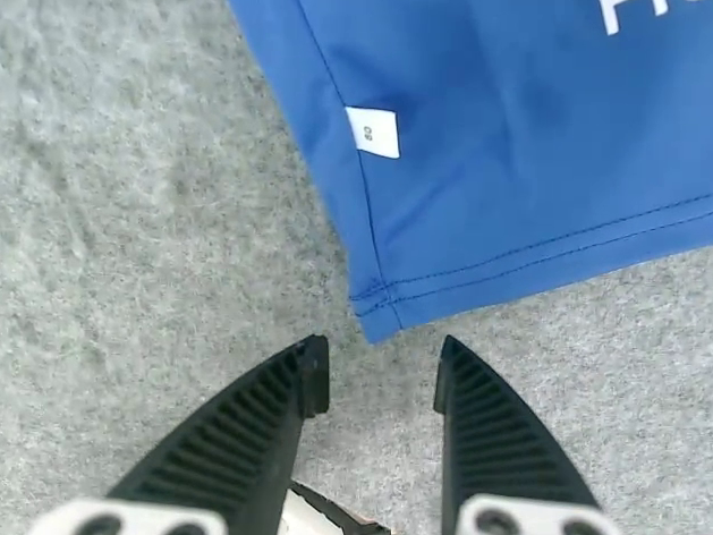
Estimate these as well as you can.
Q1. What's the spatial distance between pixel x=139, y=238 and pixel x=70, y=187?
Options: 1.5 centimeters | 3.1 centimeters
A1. 3.1 centimeters

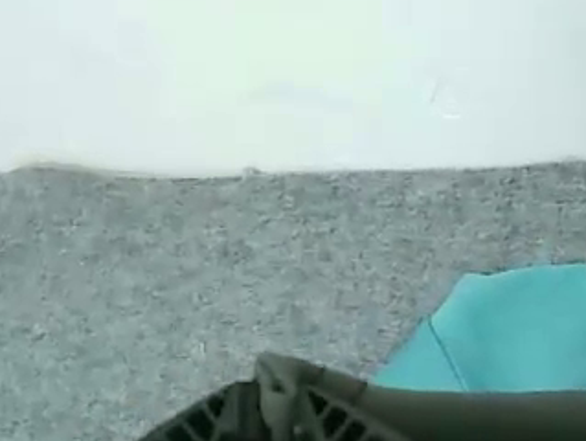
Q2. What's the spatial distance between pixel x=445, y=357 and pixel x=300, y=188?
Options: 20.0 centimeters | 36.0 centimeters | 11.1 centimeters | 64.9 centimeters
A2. 11.1 centimeters

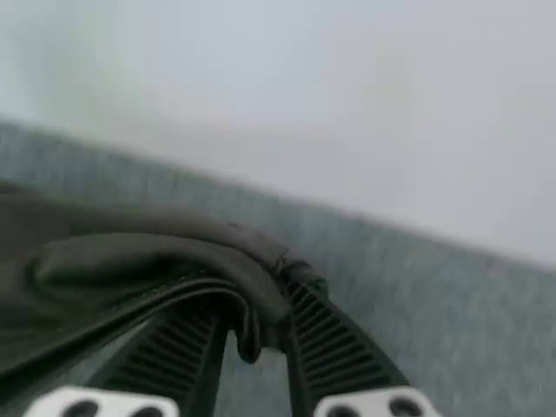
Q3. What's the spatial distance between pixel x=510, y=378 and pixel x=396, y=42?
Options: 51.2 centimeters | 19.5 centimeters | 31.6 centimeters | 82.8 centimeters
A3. 31.6 centimeters

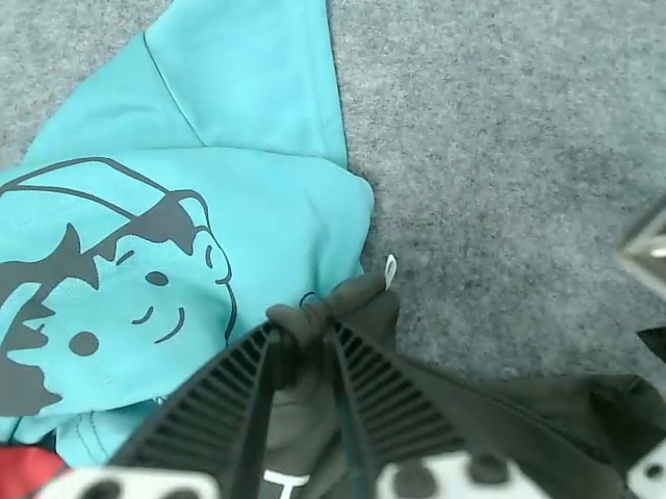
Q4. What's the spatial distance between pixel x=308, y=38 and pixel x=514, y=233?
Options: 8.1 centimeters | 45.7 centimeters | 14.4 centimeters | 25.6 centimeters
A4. 14.4 centimeters

